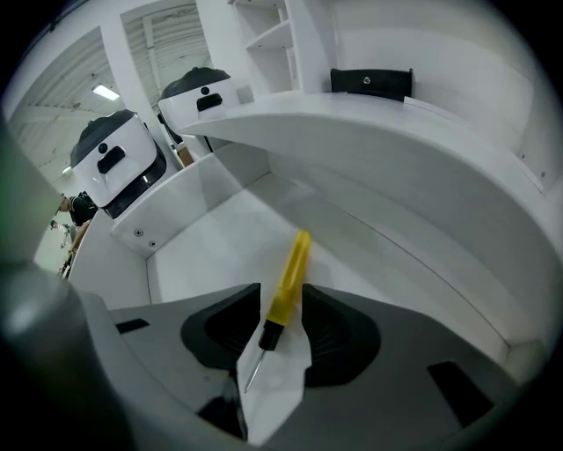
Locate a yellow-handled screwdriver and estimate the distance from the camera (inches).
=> <290, 274>, 4.3 in
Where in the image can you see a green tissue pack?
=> no green tissue pack in this image
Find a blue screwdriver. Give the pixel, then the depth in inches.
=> not in this picture
